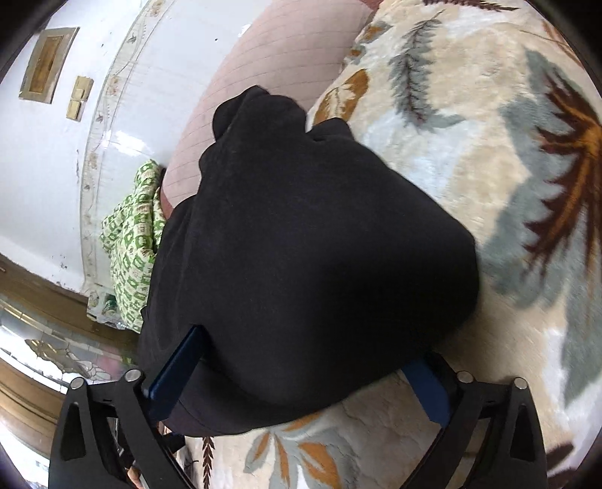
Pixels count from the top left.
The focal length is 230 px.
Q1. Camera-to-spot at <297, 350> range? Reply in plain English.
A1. It's roughly 3.5 inches from the lens.

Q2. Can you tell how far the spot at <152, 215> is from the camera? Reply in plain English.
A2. Close to 21.1 inches.

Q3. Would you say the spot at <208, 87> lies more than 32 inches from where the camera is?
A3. Nope

